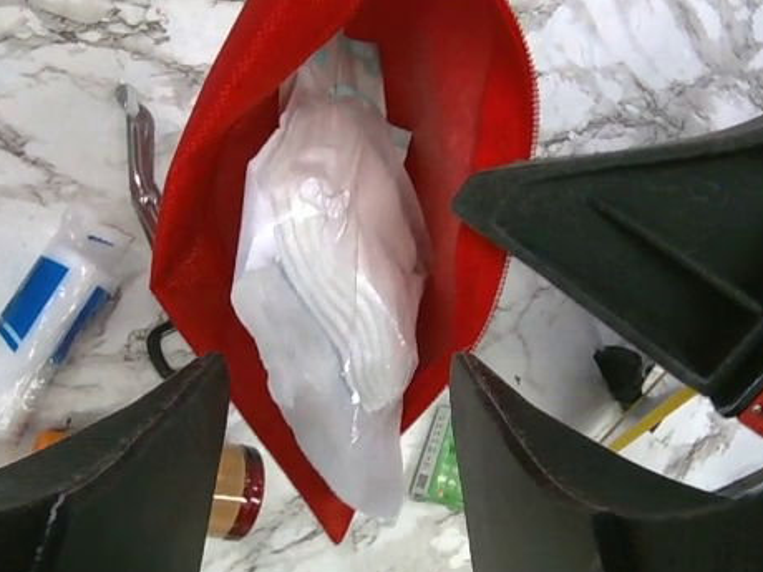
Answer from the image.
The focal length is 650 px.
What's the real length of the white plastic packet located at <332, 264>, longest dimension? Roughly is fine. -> roughly 0.12 meters
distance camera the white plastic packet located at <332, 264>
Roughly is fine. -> roughly 0.16 meters
